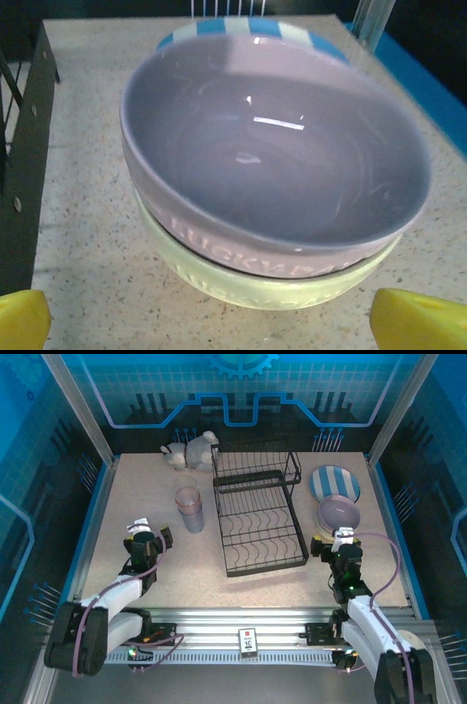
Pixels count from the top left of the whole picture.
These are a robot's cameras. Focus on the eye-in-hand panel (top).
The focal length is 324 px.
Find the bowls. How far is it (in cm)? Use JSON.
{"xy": [269, 143], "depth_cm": 22.0}
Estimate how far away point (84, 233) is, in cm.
23.3
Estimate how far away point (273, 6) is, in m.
0.50
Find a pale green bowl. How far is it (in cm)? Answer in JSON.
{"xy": [262, 285], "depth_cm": 13.7}
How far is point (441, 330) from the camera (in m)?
0.07
